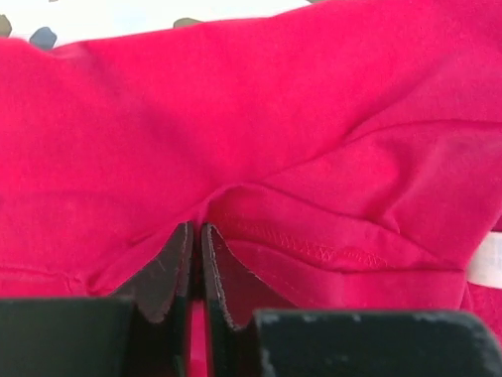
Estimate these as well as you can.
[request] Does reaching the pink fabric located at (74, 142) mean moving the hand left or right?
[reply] left
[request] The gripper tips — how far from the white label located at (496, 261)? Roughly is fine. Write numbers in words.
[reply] one hundred thirty-six millimetres
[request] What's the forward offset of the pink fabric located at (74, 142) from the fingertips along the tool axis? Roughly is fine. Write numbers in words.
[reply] forty-three millimetres
